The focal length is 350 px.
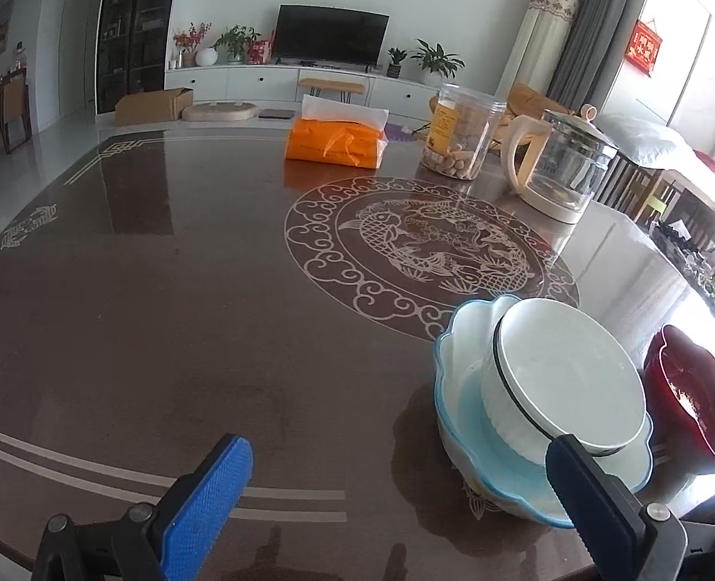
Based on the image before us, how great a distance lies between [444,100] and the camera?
1.624ft

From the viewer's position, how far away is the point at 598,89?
178.8cm

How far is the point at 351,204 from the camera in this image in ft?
1.388

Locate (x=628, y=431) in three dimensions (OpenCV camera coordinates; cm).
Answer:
(15.1, 7.5, 14.1)

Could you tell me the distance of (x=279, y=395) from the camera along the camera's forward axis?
0.216 m

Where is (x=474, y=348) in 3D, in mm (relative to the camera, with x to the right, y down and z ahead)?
(74, 36, 210)

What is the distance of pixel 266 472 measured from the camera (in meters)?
0.176

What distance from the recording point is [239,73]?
2.302 metres

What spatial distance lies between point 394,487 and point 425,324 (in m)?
0.141

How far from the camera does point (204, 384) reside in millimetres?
213

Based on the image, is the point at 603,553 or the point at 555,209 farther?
the point at 555,209

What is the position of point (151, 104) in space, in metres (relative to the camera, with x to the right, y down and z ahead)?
(-1.636, -1.497, 2.107)

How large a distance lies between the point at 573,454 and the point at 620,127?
2.232m

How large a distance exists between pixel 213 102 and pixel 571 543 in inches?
124.59

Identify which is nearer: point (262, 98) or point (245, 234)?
point (245, 234)

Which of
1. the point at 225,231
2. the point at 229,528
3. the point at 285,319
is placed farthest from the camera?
the point at 225,231

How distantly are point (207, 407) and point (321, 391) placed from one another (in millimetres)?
77

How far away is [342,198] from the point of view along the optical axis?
1.415 ft

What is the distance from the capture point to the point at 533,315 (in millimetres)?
204

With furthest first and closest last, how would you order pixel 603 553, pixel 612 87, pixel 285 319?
pixel 612 87 > pixel 285 319 > pixel 603 553

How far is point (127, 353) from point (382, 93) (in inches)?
110.80

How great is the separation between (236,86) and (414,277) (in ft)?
9.296

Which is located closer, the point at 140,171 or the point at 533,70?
the point at 140,171
